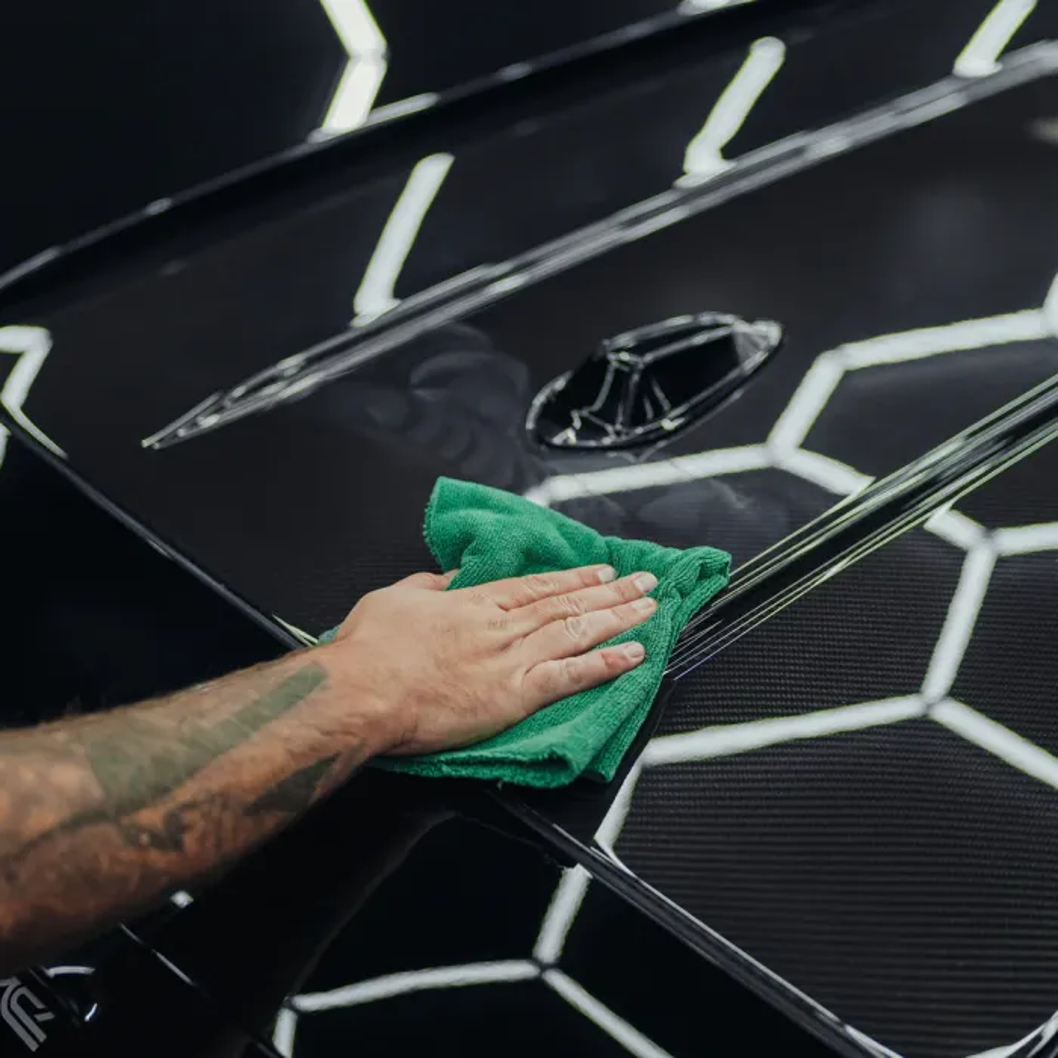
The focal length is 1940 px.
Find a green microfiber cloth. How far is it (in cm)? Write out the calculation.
Pixel: (549, 547)
Edges: (546, 508), (576, 777)
Apparent span = √((576 - 546)² + (777 - 508)²) = 271 px
Real span ≈ 16.0 cm
Distance from the camera = focal length · real span / apparent span = 1940 · 16.0 / 271 = 114.5 cm
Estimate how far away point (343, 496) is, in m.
1.209
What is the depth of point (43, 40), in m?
1.306
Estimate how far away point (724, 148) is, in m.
1.448
